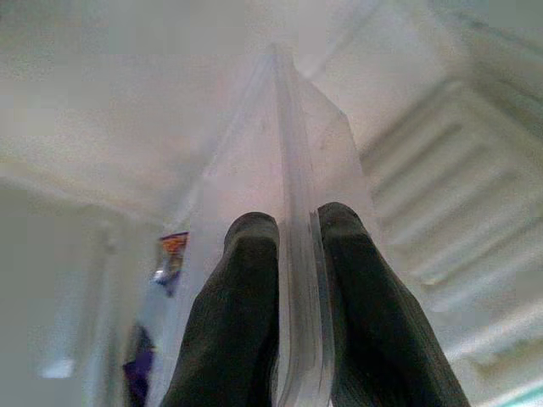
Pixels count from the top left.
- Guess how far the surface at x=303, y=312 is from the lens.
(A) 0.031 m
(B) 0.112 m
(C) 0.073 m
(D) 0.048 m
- C
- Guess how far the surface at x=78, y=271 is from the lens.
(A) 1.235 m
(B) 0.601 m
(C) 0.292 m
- C
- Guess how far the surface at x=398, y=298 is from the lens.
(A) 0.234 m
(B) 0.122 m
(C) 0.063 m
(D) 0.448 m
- C
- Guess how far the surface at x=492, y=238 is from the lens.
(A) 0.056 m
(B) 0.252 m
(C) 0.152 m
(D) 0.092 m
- B
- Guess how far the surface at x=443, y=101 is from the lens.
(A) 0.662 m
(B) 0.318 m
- B
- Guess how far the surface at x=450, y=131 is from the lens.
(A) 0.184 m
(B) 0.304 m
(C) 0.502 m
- B
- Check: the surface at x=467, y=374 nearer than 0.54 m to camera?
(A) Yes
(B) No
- A
